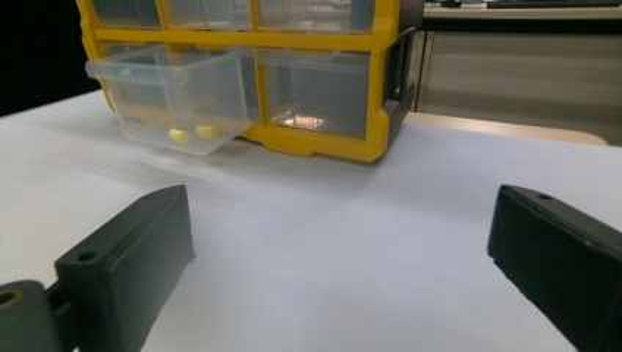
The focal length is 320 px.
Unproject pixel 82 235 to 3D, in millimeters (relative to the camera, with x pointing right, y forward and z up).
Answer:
(-169, 236, -44)

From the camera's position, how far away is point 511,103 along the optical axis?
4.249 ft

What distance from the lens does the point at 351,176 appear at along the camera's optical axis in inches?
11.67

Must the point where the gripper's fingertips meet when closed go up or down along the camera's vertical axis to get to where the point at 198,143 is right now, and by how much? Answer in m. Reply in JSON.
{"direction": "up", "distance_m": 0.038}

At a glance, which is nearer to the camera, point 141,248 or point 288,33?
point 141,248

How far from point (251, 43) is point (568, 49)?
4.352 ft

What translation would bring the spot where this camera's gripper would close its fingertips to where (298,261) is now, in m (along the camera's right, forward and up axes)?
(-0.016, 0.095, -0.047)

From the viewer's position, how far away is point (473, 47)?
125.8 cm

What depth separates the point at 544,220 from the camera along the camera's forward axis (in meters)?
0.073

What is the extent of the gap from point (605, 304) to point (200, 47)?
0.370 m

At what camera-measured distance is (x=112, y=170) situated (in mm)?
322

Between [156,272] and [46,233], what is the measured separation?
233 mm

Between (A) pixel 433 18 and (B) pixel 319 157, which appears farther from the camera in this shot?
(A) pixel 433 18

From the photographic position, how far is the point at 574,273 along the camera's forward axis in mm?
67

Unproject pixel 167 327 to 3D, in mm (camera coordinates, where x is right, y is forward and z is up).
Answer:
(-76, 170, -81)

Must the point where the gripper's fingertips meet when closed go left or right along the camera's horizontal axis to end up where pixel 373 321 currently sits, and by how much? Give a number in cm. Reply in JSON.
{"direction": "right", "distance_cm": 2.5}

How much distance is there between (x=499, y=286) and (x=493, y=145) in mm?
204

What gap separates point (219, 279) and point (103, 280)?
0.484ft

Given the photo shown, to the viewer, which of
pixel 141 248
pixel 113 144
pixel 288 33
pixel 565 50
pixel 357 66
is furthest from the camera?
pixel 565 50

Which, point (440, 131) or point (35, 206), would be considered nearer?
point (35, 206)

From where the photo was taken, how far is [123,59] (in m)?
0.316

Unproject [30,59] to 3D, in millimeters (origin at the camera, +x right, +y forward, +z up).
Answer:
(-689, 779, 289)

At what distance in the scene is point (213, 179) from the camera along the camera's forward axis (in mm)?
301

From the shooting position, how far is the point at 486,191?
26.8 centimetres

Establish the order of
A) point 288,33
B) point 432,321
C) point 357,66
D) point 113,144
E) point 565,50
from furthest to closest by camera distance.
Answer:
1. point 565,50
2. point 113,144
3. point 288,33
4. point 357,66
5. point 432,321

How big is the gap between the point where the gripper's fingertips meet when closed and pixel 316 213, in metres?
0.141
